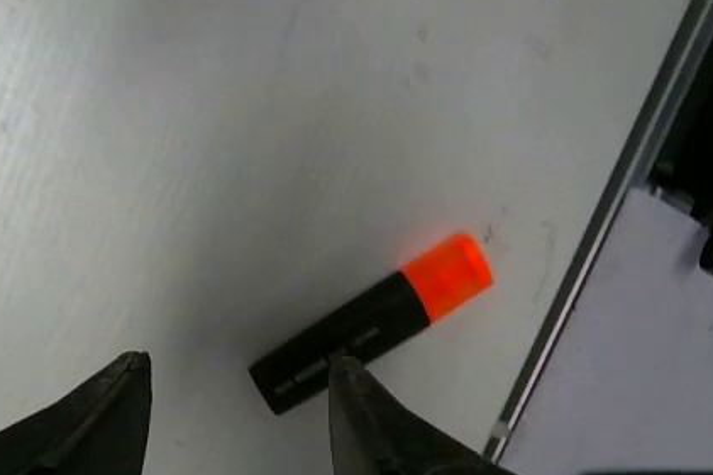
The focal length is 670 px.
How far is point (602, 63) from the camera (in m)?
0.28
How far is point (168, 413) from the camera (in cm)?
26.9
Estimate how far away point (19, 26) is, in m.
0.23
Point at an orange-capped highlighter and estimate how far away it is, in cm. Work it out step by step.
Location: (449, 275)
Edge pixels: (262, 391), (484, 254)
Apparent size = √((484 − 262)² + (391 − 254)²) = 261 px
Real size ≈ 10.5 cm
Distance = focal length × real size / apparent size = 670 × 10.5 / 261 = 27.0 cm
